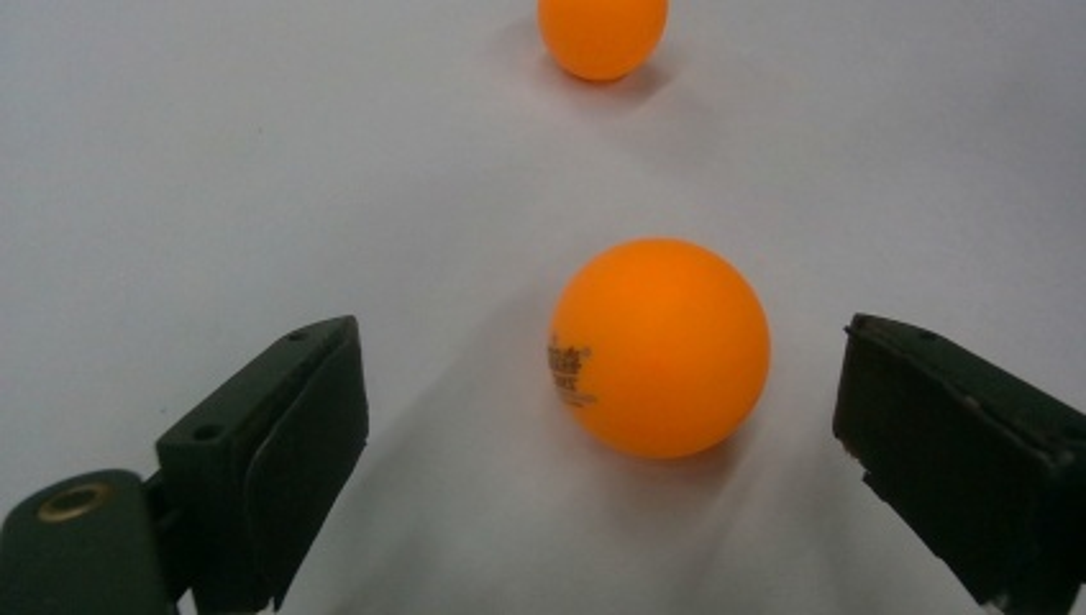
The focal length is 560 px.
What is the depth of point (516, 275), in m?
0.137
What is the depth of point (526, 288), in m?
0.136
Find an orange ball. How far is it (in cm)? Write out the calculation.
Pixel: (656, 349)
Opposite edges: (582, 270), (736, 424)
Apparent span = sqrt((736 - 582)^2 + (424 - 270)^2) = 218 px
True span: about 3.7 cm
Depth = focal length * true span / apparent span = 560 * 3.7 / 218 = 9.5 cm
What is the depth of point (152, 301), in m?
0.128
